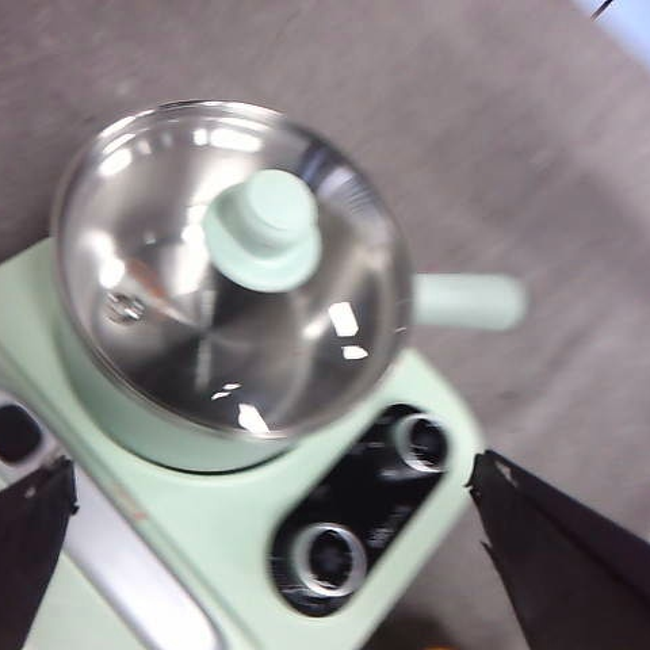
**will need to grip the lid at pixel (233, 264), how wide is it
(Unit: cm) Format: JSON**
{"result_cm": 15.6}

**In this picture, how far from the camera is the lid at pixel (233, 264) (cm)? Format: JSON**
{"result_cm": 23.8}

